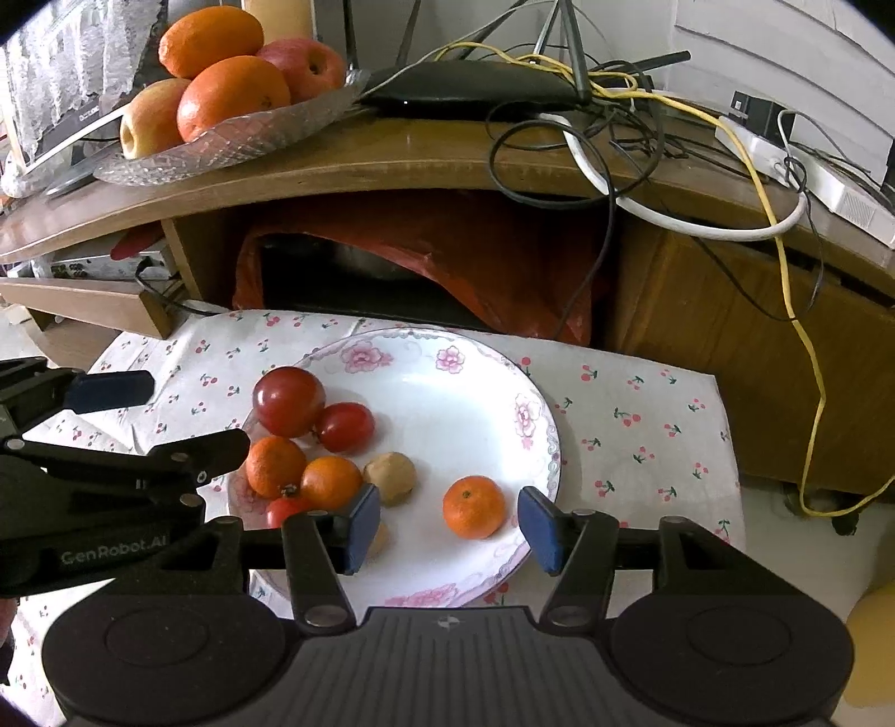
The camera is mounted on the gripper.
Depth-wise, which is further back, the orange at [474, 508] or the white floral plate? the white floral plate
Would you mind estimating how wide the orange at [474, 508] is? 3.0 cm
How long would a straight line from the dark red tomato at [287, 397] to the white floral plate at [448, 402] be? 9.8 cm
